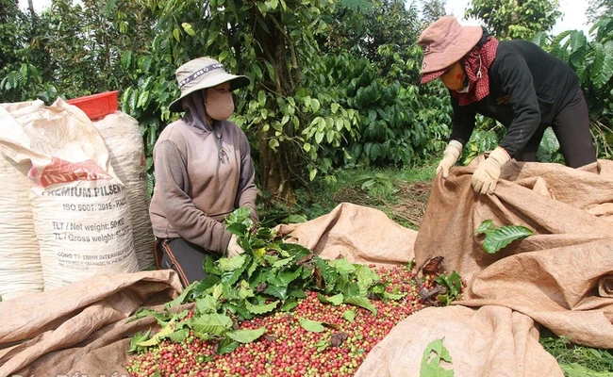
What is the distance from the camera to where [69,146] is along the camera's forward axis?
2.39 metres

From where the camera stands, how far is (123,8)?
235 inches

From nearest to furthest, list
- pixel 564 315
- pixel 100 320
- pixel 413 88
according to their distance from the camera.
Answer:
1. pixel 564 315
2. pixel 100 320
3. pixel 413 88

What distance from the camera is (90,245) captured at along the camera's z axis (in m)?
2.33

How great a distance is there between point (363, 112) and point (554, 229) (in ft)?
14.1

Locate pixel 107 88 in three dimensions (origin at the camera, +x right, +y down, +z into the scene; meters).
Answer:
(-2.95, -1.49, 7.01)

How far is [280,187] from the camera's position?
3.58m

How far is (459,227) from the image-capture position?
7.22 ft

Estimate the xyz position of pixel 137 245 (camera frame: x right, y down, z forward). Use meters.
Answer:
(-1.04, 0.35, 2.90)

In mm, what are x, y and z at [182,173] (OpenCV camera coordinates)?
(-634, -75, 2414)

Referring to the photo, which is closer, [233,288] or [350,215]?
[233,288]

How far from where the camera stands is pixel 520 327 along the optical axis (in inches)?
62.8

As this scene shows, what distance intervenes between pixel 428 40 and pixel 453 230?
0.90 m

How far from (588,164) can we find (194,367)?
2.08 metres

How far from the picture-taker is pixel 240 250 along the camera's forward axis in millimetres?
2354

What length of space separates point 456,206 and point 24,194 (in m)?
2.12

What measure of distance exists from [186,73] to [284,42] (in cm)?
106

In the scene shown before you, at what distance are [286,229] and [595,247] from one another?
64.0 inches

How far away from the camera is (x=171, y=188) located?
235 cm

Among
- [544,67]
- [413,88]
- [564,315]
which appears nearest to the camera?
[564,315]

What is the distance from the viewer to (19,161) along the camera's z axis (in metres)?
2.26

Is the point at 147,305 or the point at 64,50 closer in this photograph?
the point at 147,305

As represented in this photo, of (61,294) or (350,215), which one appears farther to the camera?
(350,215)
